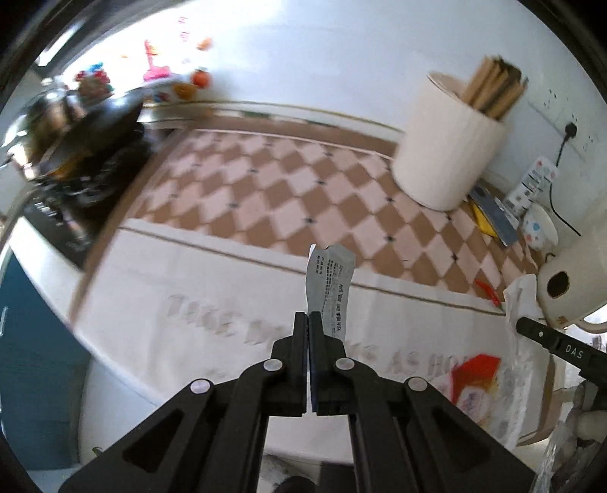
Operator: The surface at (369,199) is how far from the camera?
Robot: 0.400m or so.
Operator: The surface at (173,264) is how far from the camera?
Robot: 0.312m or so.
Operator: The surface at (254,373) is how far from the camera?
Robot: 0.078m or so.
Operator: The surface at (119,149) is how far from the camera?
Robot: 0.327m or so.
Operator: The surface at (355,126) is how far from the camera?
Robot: 0.457m or so.
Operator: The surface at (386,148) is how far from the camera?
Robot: 0.465m or so.
